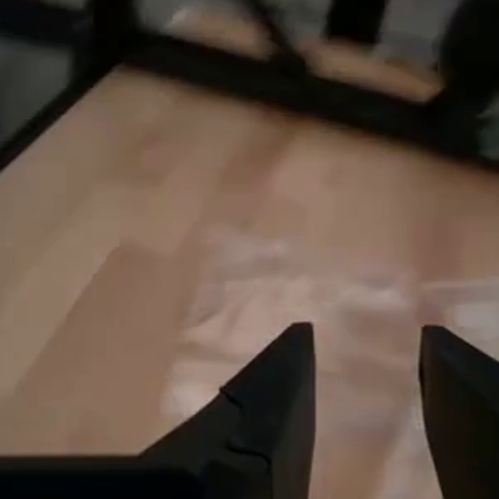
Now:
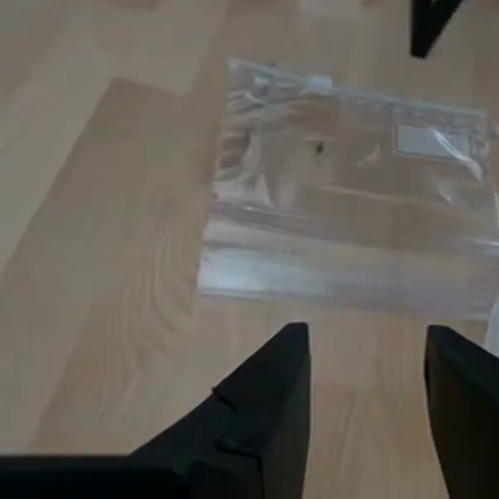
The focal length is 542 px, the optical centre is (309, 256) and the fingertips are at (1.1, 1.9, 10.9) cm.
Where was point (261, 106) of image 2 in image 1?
[229, 266]
